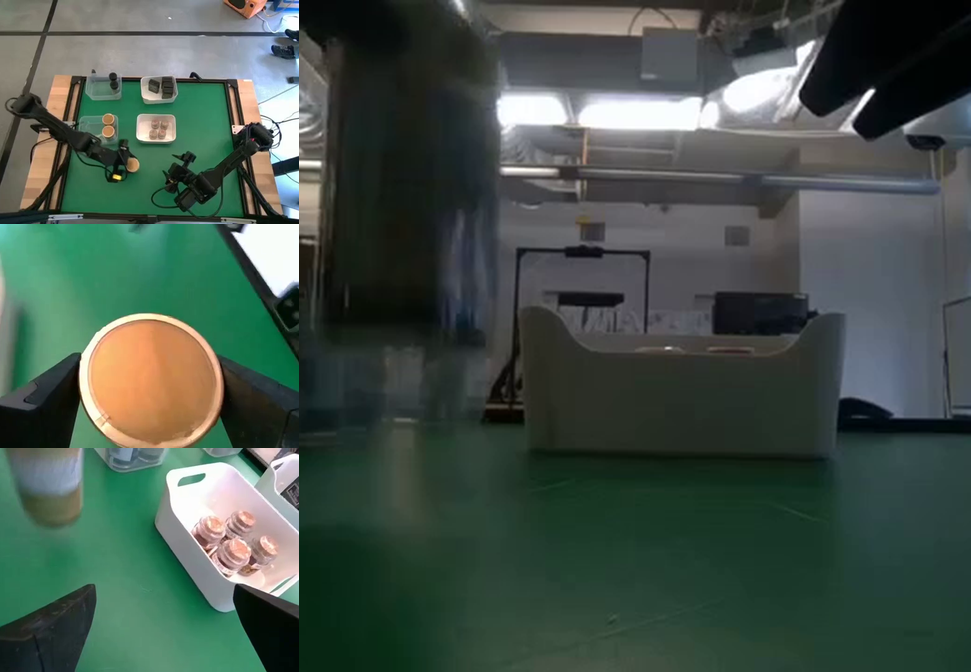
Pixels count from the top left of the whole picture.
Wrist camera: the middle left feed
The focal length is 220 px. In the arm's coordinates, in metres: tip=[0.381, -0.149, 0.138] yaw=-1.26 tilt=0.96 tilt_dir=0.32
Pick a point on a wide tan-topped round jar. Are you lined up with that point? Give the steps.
Wide tan-topped round jar: at (151, 379)
Going straight down, the gripper lands at: (139, 365)
Gap right in the image ≈ 0.004 m
Gap up in the image ≈ -0.015 m
Image right, in the arm's axes = (cos(yaw), sin(yaw)) = (cos(-1.26), sin(-1.26)) = (0.306, -0.952)
Image up, in the arm's axes = (-sin(yaw), cos(yaw)) = (0.952, 0.306)
Move = gap right × image right + gap up × image up = 0.004 × (0.306, -0.952) + (-0.015) × (0.952, 0.306) = (-0.013, -0.008) m
Target = tip + move = (0.381, -0.149) + (-0.013, -0.008) = (0.368, -0.157) m
Length of the move = √((-0.013)² + (-0.008)²) = 0.015 m
Lined up (within 0.02 m)? 0.015 < 0.02, so yes
